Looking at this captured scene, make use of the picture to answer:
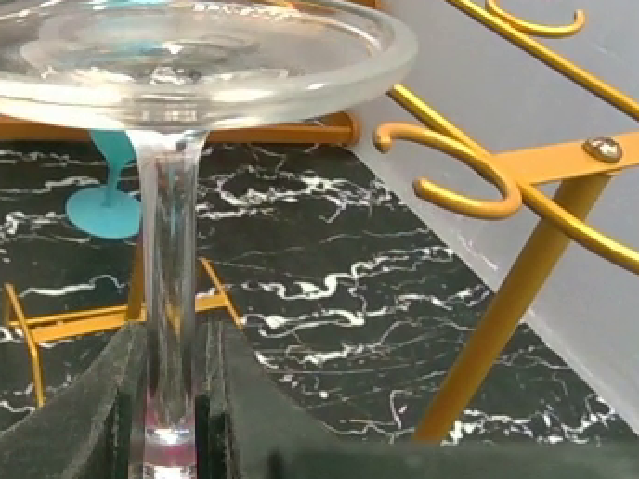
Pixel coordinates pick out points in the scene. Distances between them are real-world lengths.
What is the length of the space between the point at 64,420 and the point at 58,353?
0.451m

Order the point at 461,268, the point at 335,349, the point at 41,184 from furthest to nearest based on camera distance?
the point at 461,268 → the point at 41,184 → the point at 335,349

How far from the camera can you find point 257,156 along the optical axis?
81.5cm

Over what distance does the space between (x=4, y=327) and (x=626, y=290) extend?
1.710 feet

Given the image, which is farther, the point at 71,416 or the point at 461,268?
the point at 461,268

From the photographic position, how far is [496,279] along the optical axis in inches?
30.19

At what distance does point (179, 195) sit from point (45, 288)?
1.602ft

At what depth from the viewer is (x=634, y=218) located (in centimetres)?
66.8

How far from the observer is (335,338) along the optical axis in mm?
619

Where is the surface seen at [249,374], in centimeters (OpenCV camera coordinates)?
(-1.1, 2.0, 10.9)

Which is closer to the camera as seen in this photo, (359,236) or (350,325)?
(350,325)

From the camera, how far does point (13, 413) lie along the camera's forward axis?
454 millimetres

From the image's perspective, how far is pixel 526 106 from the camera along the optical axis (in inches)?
29.23

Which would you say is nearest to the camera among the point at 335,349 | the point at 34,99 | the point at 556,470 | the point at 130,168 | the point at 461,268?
the point at 556,470

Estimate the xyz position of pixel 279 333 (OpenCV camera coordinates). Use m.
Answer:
(-0.034, 0.077, 0.602)

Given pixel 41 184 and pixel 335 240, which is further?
pixel 335 240

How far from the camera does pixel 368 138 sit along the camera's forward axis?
901mm

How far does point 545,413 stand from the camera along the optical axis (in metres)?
0.632

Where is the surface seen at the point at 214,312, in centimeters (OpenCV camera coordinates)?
(-8.5, 5.9, 58.3)

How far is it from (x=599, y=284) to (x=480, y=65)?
0.822 feet

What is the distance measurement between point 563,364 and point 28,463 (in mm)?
678

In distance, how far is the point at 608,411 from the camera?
0.662 meters
